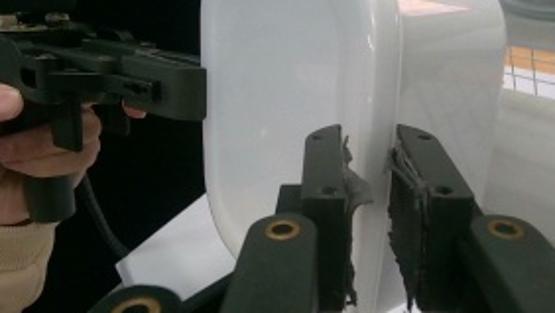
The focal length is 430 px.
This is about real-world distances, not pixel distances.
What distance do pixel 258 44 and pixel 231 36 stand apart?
21 mm

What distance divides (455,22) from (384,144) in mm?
55

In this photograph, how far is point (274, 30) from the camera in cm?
15.6

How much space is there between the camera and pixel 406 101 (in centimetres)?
12.2

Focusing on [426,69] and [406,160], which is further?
[426,69]

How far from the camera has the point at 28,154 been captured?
0.233 m

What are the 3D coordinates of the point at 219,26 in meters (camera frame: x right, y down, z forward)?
(-0.025, -0.057, 0.188)

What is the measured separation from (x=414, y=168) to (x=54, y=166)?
0.216 m

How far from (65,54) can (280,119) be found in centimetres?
10.4

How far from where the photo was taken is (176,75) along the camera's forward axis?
0.193 metres

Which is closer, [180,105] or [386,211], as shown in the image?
[386,211]

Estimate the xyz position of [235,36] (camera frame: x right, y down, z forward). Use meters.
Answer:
(-0.017, -0.050, 0.179)

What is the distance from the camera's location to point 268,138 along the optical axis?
17.1 cm

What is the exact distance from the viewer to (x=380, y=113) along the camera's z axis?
0.103m

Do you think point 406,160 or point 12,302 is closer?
point 406,160

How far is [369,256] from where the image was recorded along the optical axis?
0.111m

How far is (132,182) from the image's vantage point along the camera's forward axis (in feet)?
4.153

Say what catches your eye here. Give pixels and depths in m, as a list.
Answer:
- container [329, 79]: 0.125 m
